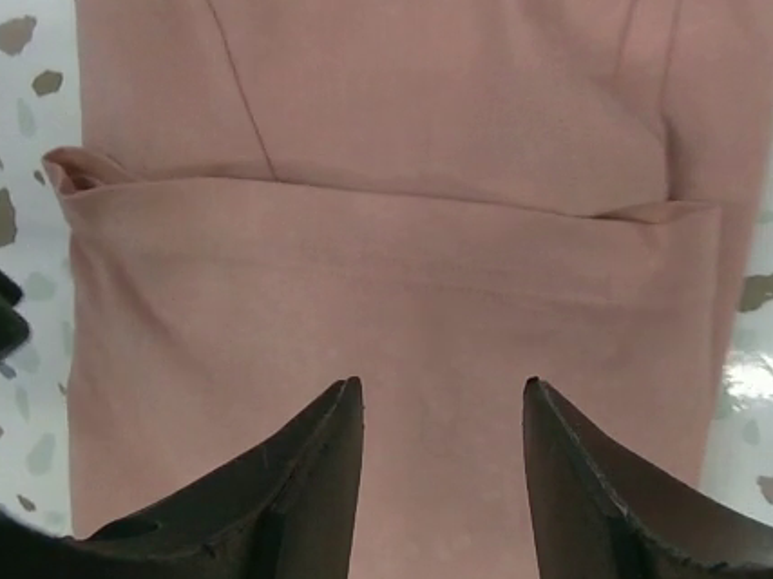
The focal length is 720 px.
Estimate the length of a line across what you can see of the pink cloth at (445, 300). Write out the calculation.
Actual size ≈ 22.6 cm
Endpoints: (76, 300), (734, 300)
Apparent size = 734 - 76 = 658 px
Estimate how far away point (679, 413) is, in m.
0.210
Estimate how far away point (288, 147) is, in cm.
22.9
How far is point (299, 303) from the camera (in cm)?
23.6
